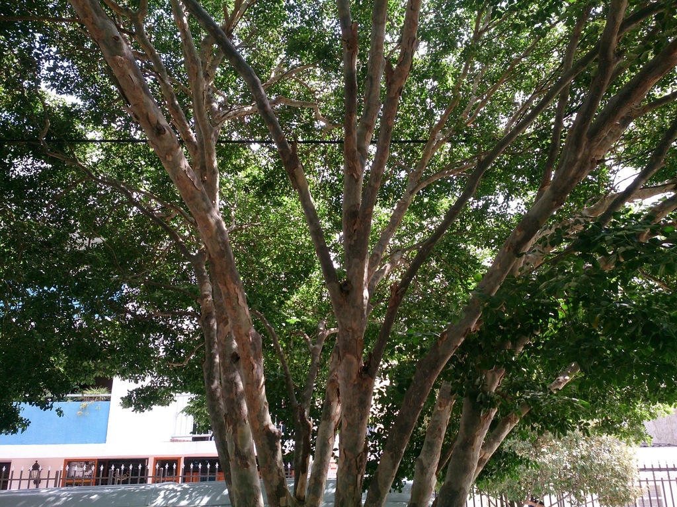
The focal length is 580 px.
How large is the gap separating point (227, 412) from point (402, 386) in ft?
4.54

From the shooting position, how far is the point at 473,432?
4.08 m

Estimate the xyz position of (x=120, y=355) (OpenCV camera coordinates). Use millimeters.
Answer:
(-3052, 1431, 8188)

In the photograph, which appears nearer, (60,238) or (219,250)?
(219,250)

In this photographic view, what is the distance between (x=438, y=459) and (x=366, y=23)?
5044 millimetres

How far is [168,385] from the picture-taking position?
1027 centimetres

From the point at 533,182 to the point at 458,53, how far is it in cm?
212

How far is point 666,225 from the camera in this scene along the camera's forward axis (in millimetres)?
3828

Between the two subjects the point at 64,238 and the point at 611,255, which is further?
the point at 64,238

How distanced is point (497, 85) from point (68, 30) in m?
5.49

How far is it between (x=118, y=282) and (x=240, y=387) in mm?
3794

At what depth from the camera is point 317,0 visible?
750 cm

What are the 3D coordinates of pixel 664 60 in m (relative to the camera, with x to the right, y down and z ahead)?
(2.01, -1.19, 3.60)

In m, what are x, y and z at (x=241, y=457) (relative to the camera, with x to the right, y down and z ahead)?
(-0.71, 1.49, 4.27)

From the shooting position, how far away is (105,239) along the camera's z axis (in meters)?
8.17

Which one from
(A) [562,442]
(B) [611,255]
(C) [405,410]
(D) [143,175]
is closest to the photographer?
(B) [611,255]

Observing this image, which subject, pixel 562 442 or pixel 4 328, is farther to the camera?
pixel 562 442

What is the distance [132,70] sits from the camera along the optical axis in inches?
141

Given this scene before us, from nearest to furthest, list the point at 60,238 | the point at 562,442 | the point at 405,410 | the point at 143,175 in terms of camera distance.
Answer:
the point at 405,410 → the point at 60,238 → the point at 143,175 → the point at 562,442

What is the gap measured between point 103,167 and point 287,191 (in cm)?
275

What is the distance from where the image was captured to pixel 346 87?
13.1 ft

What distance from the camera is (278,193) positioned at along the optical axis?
328 inches

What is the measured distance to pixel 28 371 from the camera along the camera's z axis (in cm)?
804
